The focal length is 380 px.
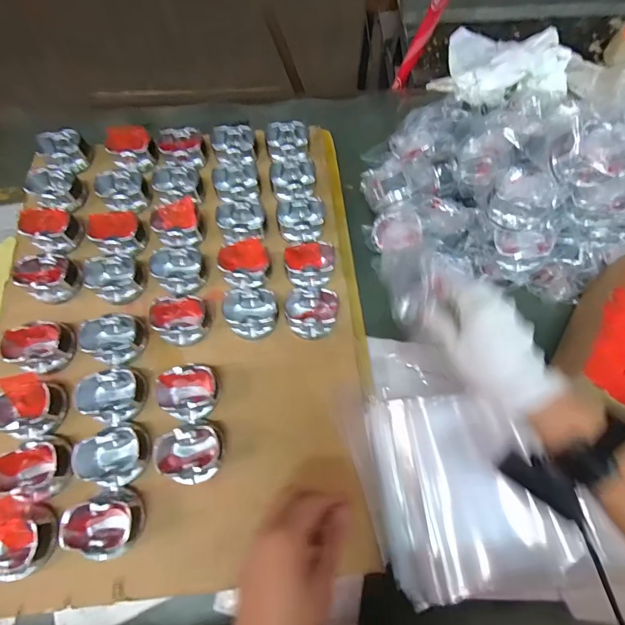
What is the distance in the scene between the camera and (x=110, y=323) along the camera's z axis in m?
0.49

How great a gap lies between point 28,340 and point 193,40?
2.00 m

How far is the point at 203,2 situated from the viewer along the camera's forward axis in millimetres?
1845

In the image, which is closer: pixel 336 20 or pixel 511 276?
pixel 511 276

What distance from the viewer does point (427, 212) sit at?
54.4 centimetres

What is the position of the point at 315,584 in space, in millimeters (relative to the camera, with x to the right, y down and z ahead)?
(2, 200, 277)

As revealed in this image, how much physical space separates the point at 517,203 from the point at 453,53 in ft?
1.46

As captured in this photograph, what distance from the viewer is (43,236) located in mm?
545

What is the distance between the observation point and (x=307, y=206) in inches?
21.95

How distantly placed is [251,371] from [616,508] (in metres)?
0.39

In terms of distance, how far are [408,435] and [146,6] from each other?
2330 mm

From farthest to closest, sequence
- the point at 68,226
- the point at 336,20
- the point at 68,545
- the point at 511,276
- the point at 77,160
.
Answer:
1. the point at 336,20
2. the point at 77,160
3. the point at 68,226
4. the point at 511,276
5. the point at 68,545

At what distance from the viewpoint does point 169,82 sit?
77.51 inches

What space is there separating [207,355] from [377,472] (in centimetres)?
26.7

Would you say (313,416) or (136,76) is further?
(136,76)

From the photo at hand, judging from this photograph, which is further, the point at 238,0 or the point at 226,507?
the point at 238,0

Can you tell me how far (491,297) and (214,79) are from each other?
215.9cm

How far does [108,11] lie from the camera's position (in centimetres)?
180.7

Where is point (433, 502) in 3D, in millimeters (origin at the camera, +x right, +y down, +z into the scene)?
(138, 217, 430)

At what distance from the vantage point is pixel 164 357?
0.51 meters

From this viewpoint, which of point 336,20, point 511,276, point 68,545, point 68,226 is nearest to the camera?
point 68,545

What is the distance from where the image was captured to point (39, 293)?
0.51 m

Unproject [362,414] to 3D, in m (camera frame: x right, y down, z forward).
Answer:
(0.061, 0.125, 0.462)
